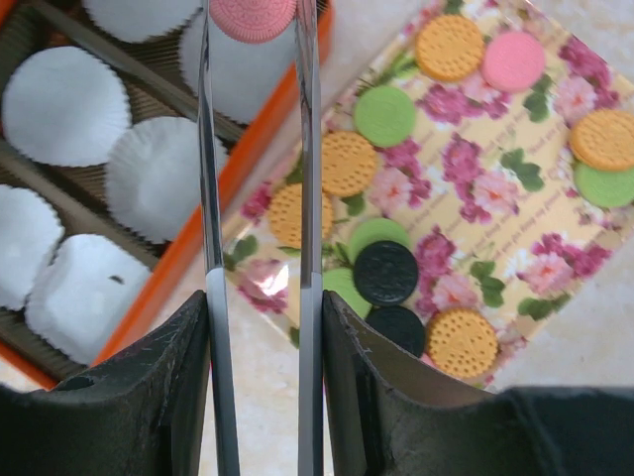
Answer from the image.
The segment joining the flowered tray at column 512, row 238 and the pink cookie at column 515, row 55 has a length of 5.3 in.
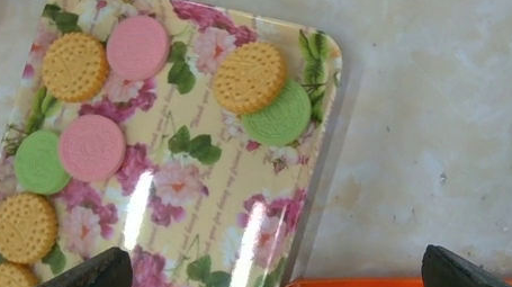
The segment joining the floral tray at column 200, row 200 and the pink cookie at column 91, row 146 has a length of 3.2 in.
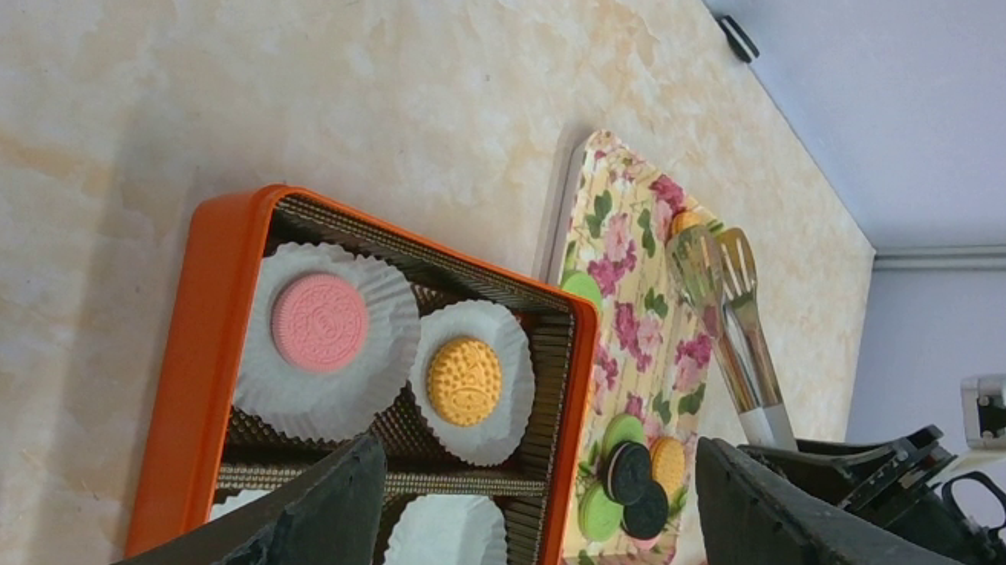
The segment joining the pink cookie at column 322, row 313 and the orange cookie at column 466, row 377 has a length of 3.6 in.
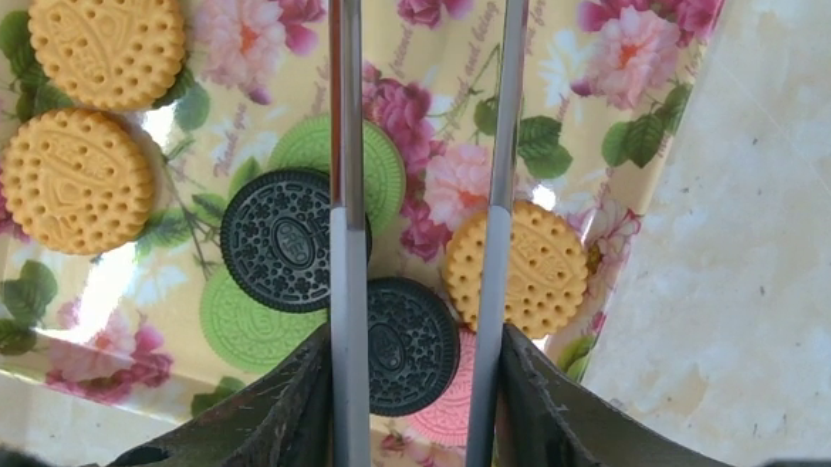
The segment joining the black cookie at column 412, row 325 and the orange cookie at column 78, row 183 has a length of 4.6 in.
